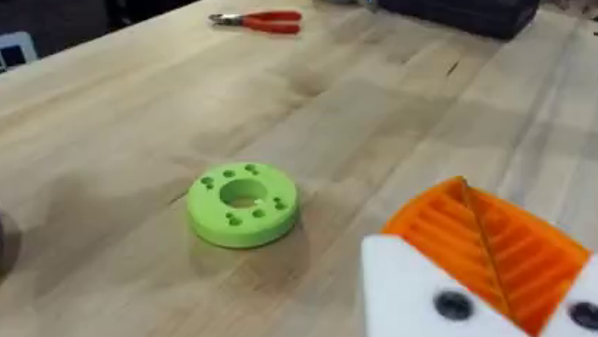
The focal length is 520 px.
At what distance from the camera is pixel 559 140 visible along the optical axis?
0.54m

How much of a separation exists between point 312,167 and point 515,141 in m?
0.22

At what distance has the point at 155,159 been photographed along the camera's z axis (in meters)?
0.49

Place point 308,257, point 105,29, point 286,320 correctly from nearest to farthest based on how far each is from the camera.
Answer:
point 286,320
point 308,257
point 105,29

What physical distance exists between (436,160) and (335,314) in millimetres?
215

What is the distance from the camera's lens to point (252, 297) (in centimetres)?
36.4

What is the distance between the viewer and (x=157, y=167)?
19.05 inches

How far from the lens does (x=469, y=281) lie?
126 millimetres

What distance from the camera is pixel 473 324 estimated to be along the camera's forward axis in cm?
10.7

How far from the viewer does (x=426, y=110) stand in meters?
0.59

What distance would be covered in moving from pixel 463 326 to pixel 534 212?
380 mm

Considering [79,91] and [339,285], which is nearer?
[339,285]

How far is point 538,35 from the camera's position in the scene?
0.80m

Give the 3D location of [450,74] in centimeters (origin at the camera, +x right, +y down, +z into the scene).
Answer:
(19.7, -12.2, 66.9)

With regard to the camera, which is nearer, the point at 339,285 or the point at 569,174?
the point at 339,285

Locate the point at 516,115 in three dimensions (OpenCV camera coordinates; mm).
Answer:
(248, -60, 582)

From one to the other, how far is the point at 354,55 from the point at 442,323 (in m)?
0.63

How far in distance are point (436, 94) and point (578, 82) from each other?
0.20 metres

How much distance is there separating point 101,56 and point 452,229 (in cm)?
62.2

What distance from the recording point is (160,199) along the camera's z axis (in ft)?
1.47

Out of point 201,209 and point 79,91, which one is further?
point 79,91

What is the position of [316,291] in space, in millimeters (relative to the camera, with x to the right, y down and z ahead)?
(13, 87, 368)

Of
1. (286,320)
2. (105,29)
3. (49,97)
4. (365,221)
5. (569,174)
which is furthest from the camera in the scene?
(105,29)
